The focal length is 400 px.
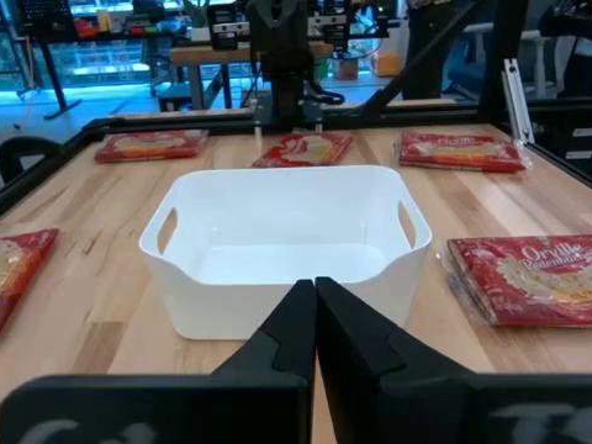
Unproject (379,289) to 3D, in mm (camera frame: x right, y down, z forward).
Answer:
(57, 46, 279)

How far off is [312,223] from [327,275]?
56mm

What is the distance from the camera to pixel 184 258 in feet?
1.211

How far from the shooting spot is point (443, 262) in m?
0.418

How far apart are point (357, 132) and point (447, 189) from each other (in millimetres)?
265

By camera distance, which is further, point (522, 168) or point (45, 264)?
point (522, 168)

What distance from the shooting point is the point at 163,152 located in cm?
66.8

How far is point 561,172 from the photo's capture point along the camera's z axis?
1.969ft

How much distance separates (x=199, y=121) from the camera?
794mm

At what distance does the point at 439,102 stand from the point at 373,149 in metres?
0.281

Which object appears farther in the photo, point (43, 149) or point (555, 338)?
point (43, 149)

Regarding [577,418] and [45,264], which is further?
[45,264]

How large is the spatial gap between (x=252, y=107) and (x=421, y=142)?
344 millimetres

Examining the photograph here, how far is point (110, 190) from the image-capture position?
1.895 feet

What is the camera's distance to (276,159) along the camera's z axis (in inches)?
24.59

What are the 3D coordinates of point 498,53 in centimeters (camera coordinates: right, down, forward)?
(35.3, -29.4, 71.4)

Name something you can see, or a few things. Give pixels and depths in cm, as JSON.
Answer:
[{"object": "popcorn bag", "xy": [554, 280], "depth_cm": 35.2}]

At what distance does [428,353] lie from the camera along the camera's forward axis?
0.065 meters
